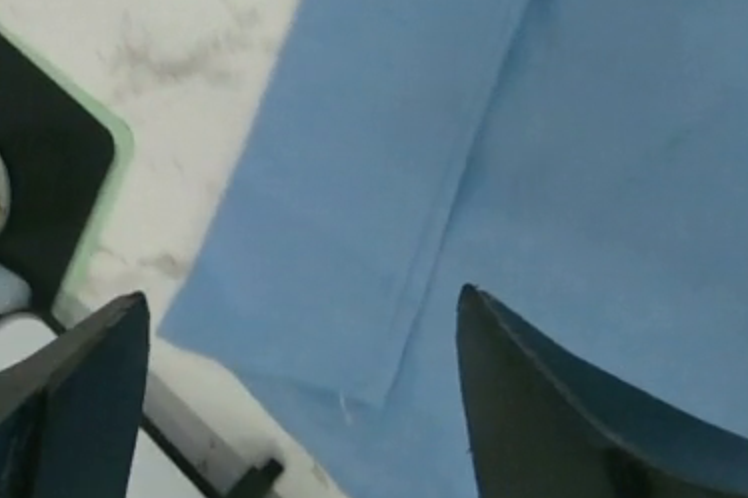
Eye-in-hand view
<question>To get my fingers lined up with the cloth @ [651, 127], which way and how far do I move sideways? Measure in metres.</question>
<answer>right: 0.116 m</answer>
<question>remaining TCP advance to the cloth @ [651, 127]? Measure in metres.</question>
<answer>0.107 m</answer>
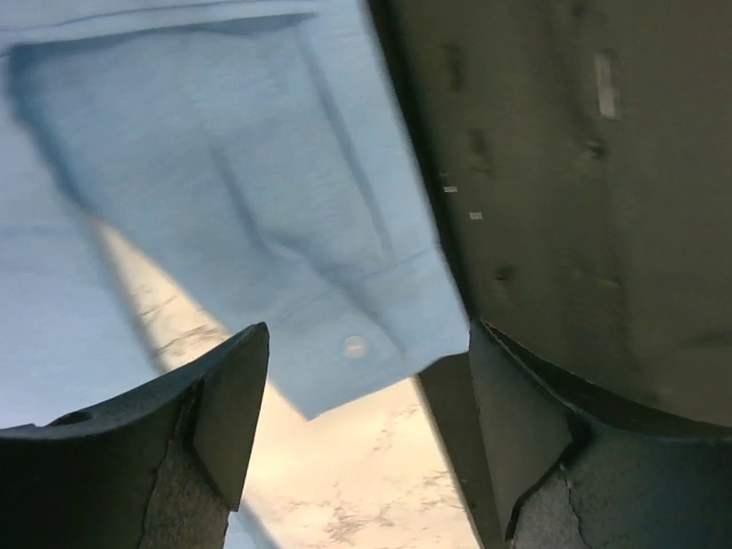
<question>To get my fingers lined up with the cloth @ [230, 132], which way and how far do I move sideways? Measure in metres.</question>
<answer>left: 0.049 m</answer>
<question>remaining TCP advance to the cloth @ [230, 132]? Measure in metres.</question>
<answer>0.060 m</answer>
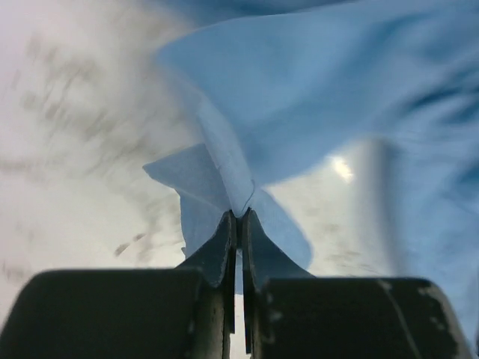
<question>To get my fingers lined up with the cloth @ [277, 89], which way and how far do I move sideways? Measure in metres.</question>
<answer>right: 0.031 m</answer>
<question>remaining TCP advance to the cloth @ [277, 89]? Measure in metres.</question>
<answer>0.139 m</answer>
